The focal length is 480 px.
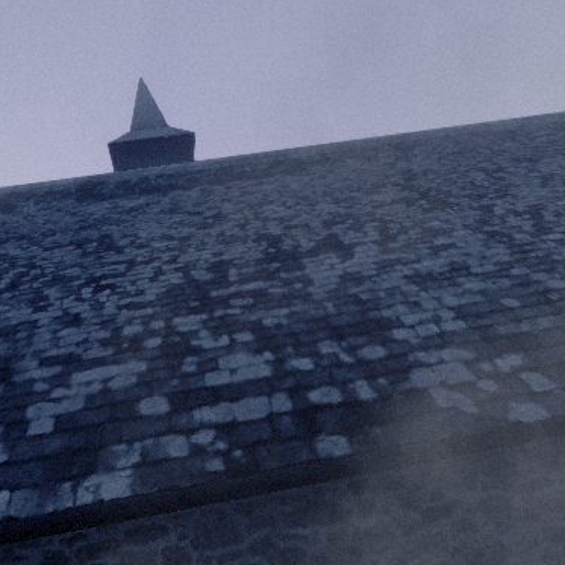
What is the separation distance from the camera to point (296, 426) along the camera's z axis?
522cm

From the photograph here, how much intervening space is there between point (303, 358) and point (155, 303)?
2431 millimetres

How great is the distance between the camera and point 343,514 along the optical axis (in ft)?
16.4

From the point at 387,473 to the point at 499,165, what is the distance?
28.1 ft

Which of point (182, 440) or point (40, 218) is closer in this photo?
point (182, 440)

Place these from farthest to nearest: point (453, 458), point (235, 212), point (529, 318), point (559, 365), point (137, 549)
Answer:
point (235, 212) → point (529, 318) → point (559, 365) → point (453, 458) → point (137, 549)

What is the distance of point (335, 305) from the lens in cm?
696

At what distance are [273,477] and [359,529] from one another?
3.31 feet

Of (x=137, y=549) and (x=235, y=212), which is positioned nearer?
(x=137, y=549)

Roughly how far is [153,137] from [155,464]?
21.1 meters

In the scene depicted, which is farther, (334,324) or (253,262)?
(253,262)

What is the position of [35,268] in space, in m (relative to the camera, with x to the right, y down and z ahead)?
(-4.42, -0.24, 8.08)

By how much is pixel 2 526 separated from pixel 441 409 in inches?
173

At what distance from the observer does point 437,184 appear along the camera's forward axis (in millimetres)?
10701

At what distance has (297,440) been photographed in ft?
16.6

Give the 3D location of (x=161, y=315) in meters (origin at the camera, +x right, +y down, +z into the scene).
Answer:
(-1.76, 0.47, 6.80)

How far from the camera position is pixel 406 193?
34.0 ft

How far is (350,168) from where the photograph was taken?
465 inches

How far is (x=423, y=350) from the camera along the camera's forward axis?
246 inches

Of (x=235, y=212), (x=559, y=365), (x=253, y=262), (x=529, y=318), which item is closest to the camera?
(x=559, y=365)

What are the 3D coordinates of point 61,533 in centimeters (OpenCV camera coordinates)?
(-208, 234, 442)

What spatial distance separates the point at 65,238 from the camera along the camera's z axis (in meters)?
9.11

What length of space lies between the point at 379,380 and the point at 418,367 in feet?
1.74
